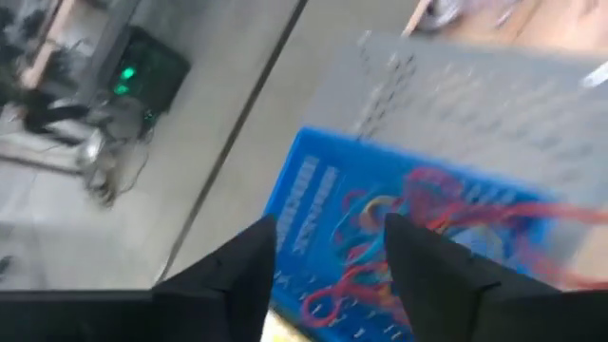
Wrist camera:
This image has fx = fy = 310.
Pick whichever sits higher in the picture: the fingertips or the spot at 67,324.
The fingertips.
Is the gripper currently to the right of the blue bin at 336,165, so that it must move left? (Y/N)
N
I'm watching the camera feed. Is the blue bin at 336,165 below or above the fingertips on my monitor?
Above.
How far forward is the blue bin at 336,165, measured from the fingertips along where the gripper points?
Approx. 14 cm.
